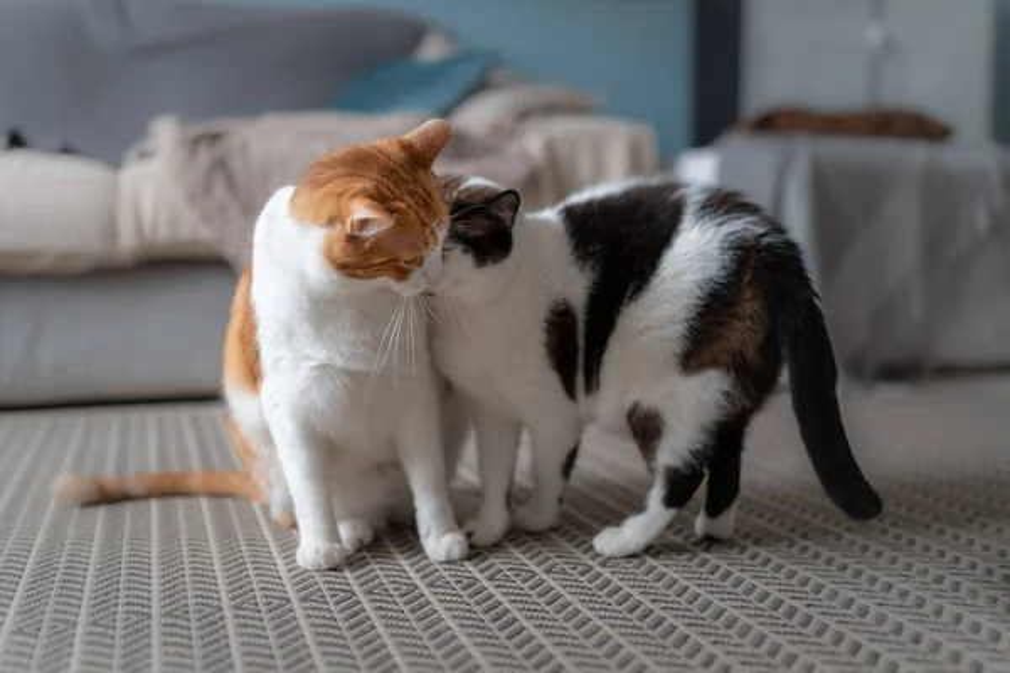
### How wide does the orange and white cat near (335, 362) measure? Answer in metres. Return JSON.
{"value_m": 0.20}

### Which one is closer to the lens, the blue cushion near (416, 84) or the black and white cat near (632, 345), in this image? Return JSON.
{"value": "black and white cat"}

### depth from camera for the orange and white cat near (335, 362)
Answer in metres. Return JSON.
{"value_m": 1.27}

